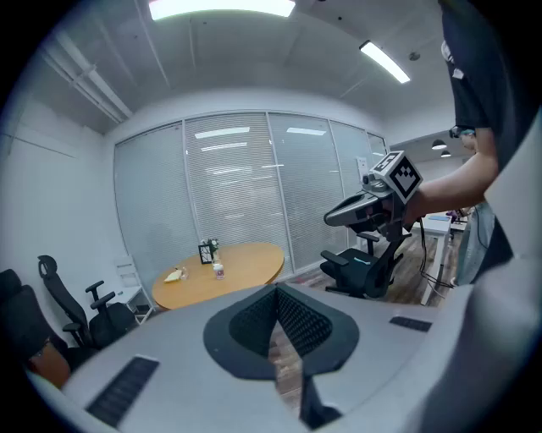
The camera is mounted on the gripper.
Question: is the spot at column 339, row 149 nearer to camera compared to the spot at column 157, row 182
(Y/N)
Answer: N.

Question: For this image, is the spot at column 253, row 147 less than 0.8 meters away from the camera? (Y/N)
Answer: N.

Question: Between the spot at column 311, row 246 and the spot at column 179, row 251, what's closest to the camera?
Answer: The spot at column 179, row 251.

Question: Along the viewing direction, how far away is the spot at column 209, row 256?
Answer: 0.9 meters.

